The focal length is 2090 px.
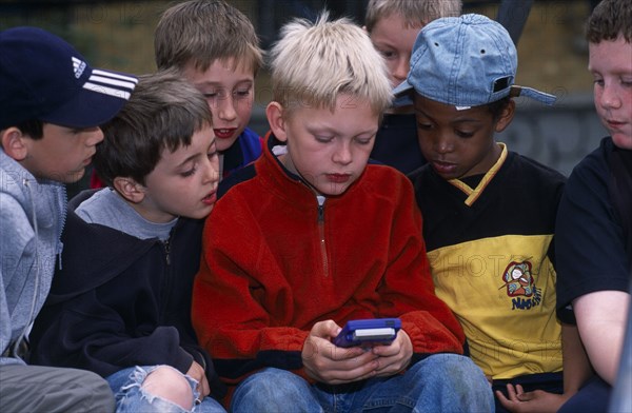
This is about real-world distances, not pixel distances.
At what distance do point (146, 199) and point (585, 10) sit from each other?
10.3 meters

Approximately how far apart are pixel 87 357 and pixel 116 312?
0.27m

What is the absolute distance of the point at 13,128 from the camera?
5496mm

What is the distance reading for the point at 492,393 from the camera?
5668 mm

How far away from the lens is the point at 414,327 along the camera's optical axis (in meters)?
5.88

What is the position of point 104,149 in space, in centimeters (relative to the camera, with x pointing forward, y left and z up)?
(612, 62, 17)

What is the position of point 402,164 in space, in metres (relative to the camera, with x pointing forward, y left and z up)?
(7.46, -0.31, 0.15)

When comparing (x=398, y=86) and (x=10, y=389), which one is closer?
(x=10, y=389)

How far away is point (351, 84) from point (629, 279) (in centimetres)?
99

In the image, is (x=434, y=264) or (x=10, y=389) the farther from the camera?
(x=434, y=264)

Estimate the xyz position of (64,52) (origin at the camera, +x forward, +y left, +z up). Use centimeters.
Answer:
(559, 67, 41)

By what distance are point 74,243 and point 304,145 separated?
726 mm

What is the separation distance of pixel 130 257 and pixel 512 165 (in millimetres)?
1325

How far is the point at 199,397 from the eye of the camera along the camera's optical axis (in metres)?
5.74

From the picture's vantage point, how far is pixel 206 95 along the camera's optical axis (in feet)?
22.8

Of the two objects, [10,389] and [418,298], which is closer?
[10,389]

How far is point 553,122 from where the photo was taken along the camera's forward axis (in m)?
13.1

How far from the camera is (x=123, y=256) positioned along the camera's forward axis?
19.4 ft

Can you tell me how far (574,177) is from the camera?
6.04m

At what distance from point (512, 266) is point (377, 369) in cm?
82

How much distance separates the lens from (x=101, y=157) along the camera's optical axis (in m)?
6.14
